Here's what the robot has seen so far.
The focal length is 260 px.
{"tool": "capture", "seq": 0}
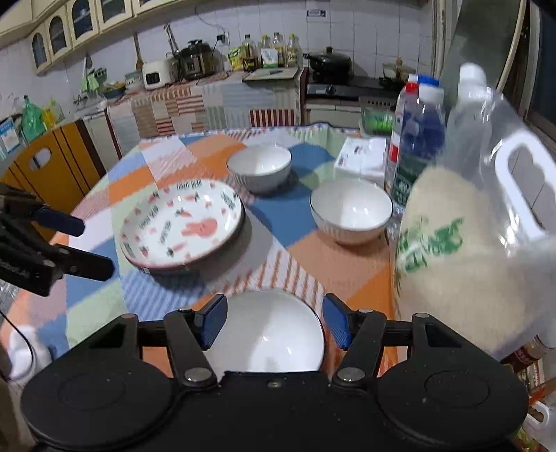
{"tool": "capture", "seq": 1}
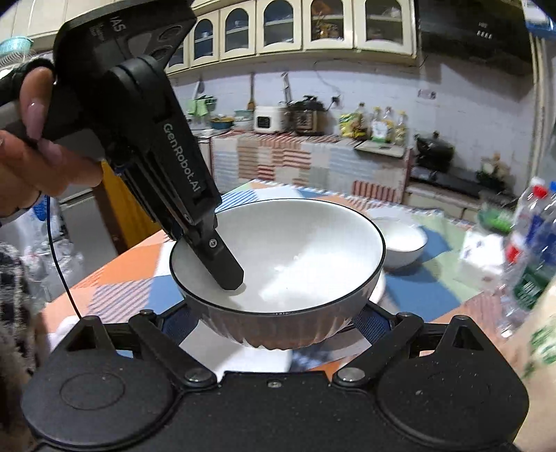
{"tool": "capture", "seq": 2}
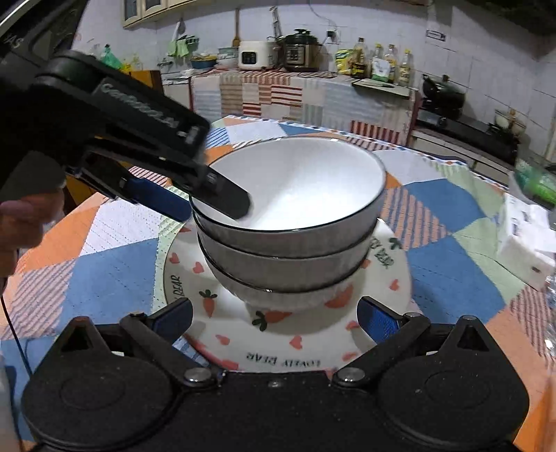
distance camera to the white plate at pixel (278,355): 6.5 inches
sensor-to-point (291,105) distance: 49.6 inches
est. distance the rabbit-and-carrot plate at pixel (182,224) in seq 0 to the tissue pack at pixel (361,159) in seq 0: 13.1 inches
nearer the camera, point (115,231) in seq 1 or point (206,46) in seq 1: Point (115,231) in seq 1
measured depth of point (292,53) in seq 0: 53.5 inches
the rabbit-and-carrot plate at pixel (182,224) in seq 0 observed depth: 15.8 inches
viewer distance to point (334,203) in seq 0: 15.7 inches
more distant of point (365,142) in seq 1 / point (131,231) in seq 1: Point (365,142) in seq 1
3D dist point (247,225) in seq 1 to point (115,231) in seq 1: 25.8 inches
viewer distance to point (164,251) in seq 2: 11.3 inches
